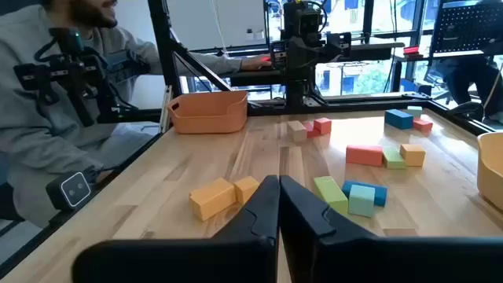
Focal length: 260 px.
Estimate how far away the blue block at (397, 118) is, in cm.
56.5
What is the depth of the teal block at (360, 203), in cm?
34.4
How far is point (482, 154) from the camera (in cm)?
34.3
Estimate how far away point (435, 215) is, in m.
0.328
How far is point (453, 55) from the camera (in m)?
1.992
